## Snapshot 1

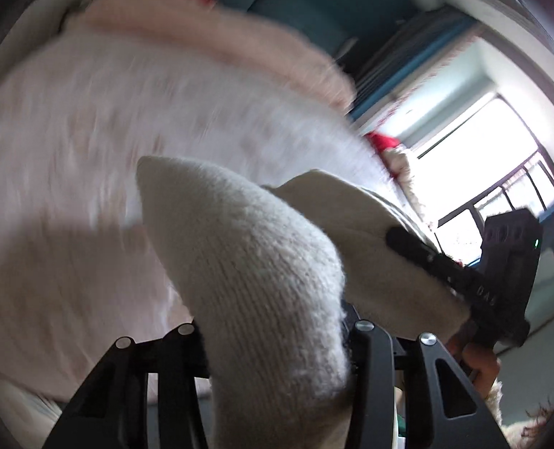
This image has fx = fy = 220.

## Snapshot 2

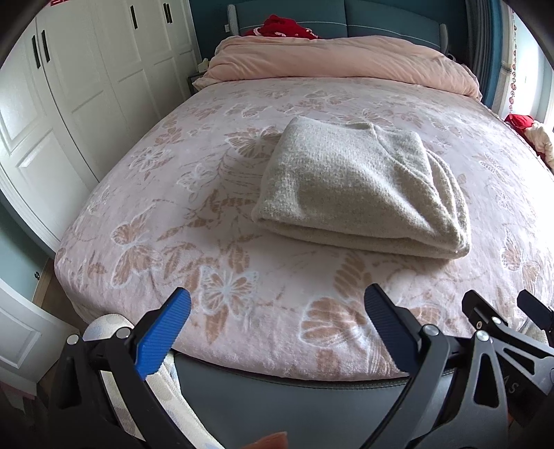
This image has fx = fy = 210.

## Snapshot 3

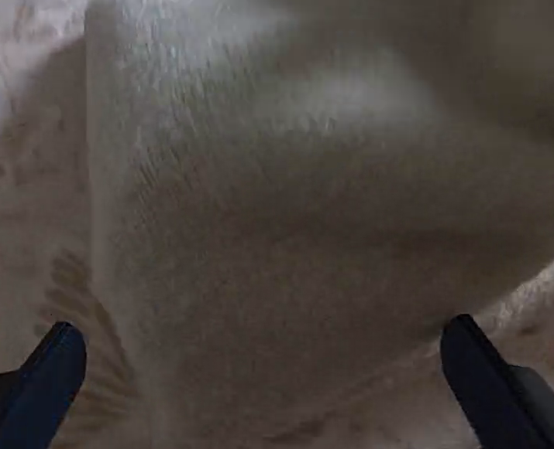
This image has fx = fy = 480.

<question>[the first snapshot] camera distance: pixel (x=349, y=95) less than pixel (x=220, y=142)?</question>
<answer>No</answer>
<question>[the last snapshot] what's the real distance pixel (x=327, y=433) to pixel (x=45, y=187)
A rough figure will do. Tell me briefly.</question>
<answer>Somewhere around 7in.</answer>
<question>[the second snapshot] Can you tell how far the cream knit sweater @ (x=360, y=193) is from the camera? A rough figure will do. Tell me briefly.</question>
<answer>9in, roughly.</answer>
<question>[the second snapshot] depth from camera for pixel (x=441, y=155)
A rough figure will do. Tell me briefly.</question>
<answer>Roughly 14in.</answer>
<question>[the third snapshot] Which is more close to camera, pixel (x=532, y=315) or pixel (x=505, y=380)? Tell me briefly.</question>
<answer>Pixel (x=505, y=380) is closer to the camera.</answer>
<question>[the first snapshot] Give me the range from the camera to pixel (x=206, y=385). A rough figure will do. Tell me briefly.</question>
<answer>8in, roughly.</answer>
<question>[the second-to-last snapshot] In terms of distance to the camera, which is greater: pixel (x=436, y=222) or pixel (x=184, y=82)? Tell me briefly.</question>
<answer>I think pixel (x=184, y=82).</answer>
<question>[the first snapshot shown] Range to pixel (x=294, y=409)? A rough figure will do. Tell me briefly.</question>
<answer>About 2in.</answer>
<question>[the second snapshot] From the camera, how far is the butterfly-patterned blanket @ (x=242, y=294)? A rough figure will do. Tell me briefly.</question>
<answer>It's 9in away.</answer>
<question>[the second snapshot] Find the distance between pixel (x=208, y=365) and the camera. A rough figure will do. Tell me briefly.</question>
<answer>Pixel (x=208, y=365) sits about 7in away.</answer>
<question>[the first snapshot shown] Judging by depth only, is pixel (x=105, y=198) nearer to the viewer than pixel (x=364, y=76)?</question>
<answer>Yes</answer>
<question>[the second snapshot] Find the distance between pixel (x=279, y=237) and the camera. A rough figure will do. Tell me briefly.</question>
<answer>I'd say 11in.</answer>
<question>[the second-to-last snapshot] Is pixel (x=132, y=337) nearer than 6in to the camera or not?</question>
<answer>Yes</answer>
